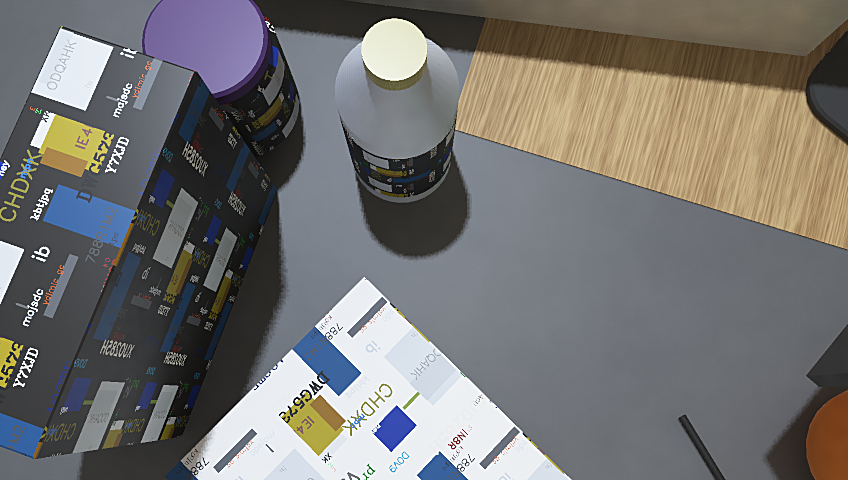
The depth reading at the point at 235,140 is 43.2 cm.
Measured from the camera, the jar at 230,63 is 45.4 cm away.
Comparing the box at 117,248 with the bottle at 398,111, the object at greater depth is the bottle.
